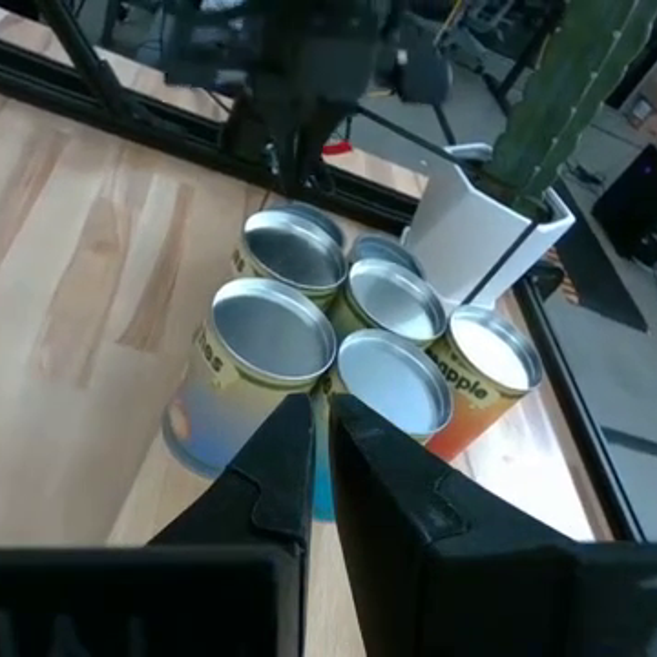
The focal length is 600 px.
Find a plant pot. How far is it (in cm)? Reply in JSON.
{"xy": [468, 229], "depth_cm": 54.5}
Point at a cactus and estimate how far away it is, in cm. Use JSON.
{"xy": [597, 39], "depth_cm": 45.1}
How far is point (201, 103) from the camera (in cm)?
70.0
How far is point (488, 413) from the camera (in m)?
0.351
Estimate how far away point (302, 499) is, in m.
0.069
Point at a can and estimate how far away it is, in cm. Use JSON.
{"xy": [265, 338], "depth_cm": 29.1}
